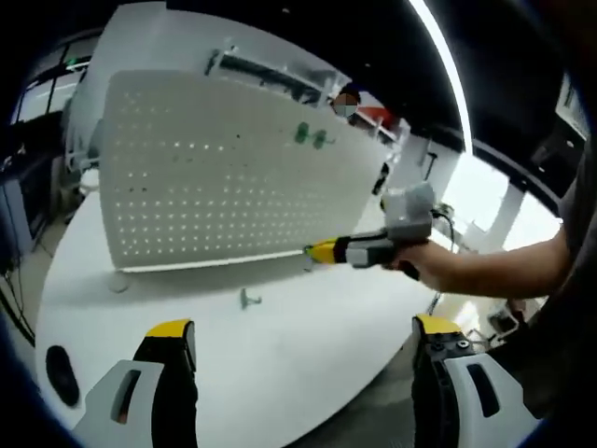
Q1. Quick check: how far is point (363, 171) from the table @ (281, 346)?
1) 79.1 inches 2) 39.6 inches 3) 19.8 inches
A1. 3

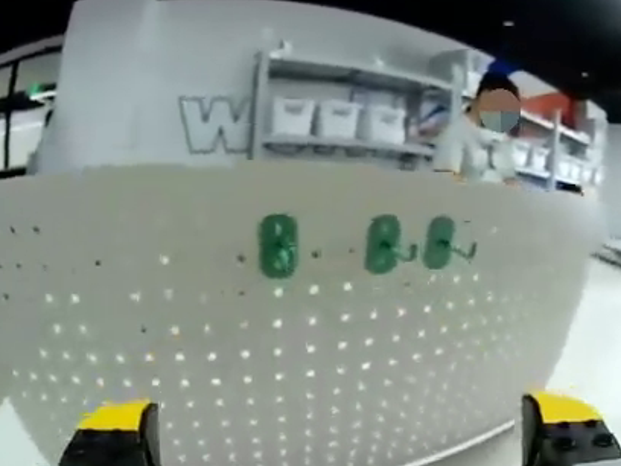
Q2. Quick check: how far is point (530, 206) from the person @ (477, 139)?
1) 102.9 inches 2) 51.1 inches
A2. 2

